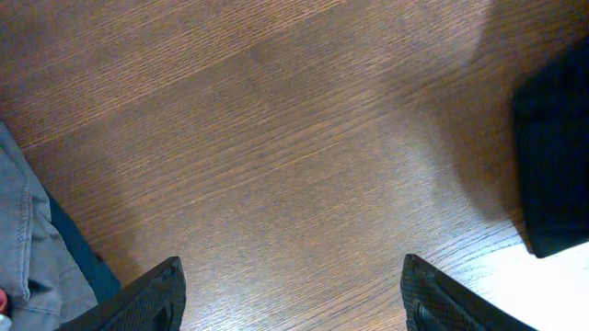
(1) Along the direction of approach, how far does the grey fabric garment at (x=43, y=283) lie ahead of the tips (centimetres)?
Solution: ~7.8cm.
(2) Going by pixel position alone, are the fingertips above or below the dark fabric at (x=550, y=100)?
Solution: Below.
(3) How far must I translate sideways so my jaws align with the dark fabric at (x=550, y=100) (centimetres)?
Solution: 21.3cm right.
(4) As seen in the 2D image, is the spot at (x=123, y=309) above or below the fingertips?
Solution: Below.
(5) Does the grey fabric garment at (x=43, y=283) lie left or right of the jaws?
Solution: Left.
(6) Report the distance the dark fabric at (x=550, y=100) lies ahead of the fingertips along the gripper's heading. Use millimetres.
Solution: ~176mm.
